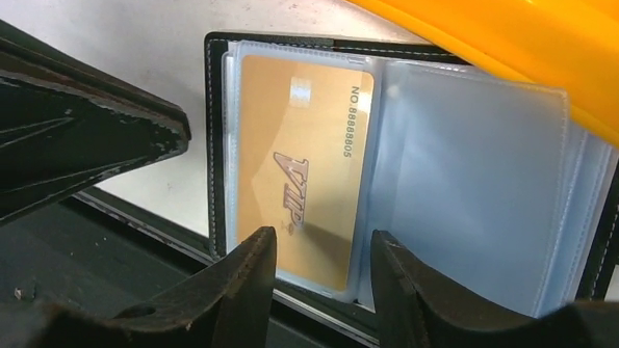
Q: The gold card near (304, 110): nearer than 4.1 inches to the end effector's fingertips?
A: Yep
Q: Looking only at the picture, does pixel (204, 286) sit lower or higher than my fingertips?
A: Lower
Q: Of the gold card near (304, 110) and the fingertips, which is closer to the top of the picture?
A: The gold card near (304, 110)
